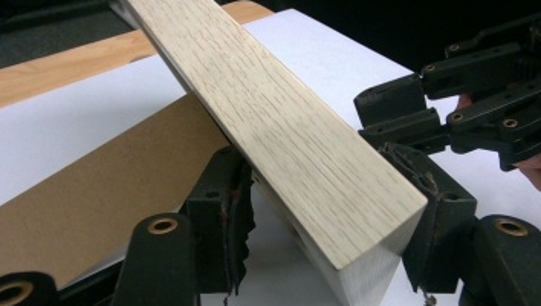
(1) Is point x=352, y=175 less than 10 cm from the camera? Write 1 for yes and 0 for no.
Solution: 1
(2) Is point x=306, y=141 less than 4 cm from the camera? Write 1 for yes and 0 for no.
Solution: 0
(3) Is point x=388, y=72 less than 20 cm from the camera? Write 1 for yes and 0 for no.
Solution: 0
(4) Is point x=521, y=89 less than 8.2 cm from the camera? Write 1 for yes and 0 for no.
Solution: 0
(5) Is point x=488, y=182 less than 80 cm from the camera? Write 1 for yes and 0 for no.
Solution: 1
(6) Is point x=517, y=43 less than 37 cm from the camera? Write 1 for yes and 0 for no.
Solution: 1
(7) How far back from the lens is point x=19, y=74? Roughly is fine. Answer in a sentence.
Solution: The depth of point x=19, y=74 is 39 cm.
